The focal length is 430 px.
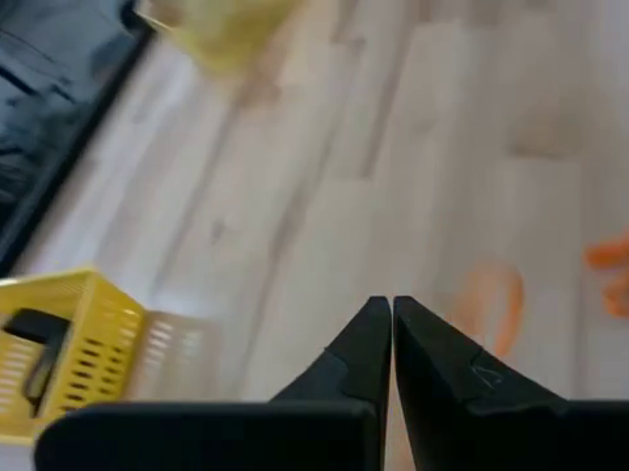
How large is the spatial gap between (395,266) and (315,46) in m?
0.259

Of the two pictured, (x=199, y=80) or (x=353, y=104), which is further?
(x=199, y=80)

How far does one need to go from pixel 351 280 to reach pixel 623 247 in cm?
14.6

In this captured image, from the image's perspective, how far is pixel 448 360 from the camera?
0.226ft

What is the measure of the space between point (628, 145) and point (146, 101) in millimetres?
501

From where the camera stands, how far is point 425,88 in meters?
0.312

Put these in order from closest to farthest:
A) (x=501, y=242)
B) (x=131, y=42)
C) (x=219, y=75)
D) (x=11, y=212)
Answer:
(x=501, y=242) → (x=219, y=75) → (x=131, y=42) → (x=11, y=212)

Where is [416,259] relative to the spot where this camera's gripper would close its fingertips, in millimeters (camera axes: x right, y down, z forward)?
(41, -6, 141)

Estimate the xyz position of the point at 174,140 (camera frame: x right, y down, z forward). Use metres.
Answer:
(-0.143, -0.098, 0.453)

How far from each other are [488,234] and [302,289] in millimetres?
122

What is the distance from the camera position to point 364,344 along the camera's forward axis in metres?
0.076

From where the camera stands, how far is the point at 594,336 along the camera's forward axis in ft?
0.601

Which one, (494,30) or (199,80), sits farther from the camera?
(199,80)

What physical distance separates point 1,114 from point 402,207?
4.073 m

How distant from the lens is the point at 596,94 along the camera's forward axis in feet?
0.783

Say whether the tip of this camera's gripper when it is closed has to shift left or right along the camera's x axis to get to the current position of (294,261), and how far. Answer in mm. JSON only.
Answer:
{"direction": "left", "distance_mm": 33}

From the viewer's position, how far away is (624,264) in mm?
189

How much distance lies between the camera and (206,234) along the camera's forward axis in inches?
13.96

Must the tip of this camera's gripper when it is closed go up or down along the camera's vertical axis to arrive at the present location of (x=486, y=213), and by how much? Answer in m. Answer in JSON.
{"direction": "up", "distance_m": 0.033}

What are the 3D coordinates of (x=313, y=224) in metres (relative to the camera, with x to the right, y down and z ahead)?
(0.000, -0.008, 0.302)

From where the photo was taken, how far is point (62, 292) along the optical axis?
1.128 ft

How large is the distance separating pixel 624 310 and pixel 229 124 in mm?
353

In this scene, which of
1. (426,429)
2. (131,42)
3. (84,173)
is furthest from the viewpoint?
(131,42)

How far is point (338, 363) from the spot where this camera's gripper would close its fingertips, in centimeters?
4.2

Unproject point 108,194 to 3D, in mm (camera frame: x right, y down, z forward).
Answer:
(-216, -43, 466)

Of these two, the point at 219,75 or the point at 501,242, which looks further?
the point at 219,75

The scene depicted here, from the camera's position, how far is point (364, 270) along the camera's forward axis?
10.35 inches
